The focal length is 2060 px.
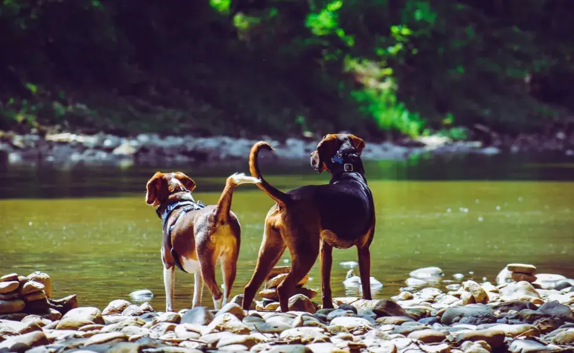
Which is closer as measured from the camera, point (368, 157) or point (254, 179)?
point (254, 179)

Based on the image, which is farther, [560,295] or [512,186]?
[512,186]

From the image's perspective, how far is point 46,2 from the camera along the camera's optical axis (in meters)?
75.3

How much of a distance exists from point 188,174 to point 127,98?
83.6 feet

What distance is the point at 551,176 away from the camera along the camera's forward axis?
53.3m

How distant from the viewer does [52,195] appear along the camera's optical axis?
40.4 meters

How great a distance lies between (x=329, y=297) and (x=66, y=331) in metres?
3.14

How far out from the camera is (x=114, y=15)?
7919 centimetres

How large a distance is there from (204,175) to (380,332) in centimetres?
3885

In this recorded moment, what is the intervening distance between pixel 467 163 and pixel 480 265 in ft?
145

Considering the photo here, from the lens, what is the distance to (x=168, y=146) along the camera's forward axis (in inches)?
2761

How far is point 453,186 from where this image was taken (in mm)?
47000

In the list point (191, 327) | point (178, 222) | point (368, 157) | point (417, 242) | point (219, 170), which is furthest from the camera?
point (368, 157)

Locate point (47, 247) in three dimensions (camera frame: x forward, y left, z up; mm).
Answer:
(25781, 3003, -895)

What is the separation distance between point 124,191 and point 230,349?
29377mm

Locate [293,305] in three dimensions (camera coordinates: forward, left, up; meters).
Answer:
(16.06, -0.05, -1.01)

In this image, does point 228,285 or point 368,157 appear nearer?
point 228,285

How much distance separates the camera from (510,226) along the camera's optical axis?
31234 mm

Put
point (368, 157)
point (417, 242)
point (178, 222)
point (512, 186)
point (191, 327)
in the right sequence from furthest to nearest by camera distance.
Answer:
point (368, 157) > point (512, 186) > point (417, 242) > point (178, 222) > point (191, 327)

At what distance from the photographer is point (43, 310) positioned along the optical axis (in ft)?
52.2

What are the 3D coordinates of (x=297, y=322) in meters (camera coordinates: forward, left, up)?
(14.04, -0.07, -1.00)

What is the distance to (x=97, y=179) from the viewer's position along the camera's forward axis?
4878 centimetres

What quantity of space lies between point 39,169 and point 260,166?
24.3 feet
